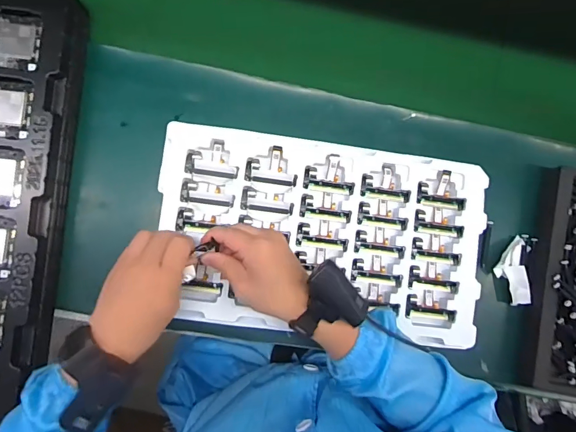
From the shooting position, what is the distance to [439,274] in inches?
20.66

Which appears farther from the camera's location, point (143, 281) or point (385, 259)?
point (385, 259)

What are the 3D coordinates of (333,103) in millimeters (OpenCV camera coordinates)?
(62, -155, 538)

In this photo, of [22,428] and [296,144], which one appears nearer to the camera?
[22,428]

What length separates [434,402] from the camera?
1.333 ft

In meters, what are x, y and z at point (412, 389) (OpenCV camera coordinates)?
(0.133, 0.186, 0.418)

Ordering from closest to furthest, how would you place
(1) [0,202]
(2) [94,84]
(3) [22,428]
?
1. (3) [22,428]
2. (1) [0,202]
3. (2) [94,84]

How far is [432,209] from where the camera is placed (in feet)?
1.748

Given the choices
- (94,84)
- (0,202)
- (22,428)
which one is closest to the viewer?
(22,428)

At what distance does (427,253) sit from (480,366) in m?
0.170

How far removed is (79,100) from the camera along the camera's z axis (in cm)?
50.7

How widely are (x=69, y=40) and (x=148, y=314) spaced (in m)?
0.356

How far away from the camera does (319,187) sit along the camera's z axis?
0.523m

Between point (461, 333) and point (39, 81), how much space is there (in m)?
0.610

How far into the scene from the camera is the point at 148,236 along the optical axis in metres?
0.420

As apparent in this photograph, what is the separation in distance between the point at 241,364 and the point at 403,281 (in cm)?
28.1

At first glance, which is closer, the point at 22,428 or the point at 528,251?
the point at 22,428

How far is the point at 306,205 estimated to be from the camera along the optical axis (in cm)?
51.4

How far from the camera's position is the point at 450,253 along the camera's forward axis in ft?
1.712

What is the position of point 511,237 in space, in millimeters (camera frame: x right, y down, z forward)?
(310, 29, 542)

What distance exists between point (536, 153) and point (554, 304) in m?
0.208

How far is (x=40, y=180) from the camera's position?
0.459 metres

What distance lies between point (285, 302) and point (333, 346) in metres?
0.073
